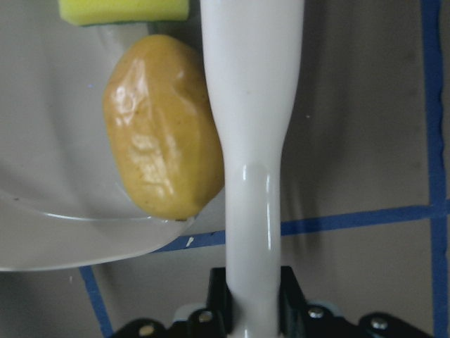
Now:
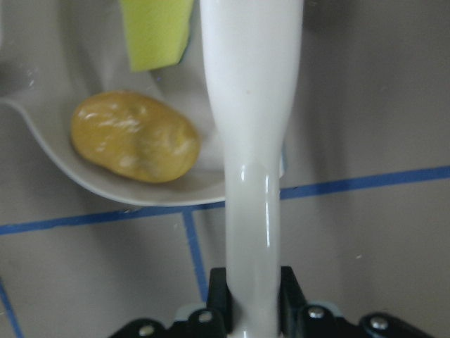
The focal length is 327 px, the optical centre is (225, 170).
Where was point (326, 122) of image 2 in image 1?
hidden
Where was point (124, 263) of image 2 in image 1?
[15, 321]
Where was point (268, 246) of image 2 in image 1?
moved
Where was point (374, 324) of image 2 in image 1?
on the gripper
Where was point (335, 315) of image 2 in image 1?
on the gripper
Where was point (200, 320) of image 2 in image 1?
on the gripper
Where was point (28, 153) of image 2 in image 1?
out of view
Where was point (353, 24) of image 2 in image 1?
hidden
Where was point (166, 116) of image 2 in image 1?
moved
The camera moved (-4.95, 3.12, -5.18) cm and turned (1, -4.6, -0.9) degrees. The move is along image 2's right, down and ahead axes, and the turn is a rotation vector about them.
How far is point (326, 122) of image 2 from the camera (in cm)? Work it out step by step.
Same point in image 1: hidden, so can't triangulate
Estimated depth ≈ 25.0 cm
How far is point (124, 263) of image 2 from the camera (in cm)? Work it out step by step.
Same point in image 1: (15, 321)
Lens distortion: small
With the camera's turn undone = (15, 321) rotated by (-1, 4.6, 0.9) degrees = (47, 318)
Disparity in x = 47 − 124 = -77 px
Pixels from centre = 47 − 225 = -178 px
Depth = (focal length × move right − pixels from centre × move ahead) / disparity = (327 × (-4.95) − (-178) × (-5.18)) / (-77) = (-1618.65 − 922.04) / (-77) = -2540.69 / (-77) = 33.0 cm
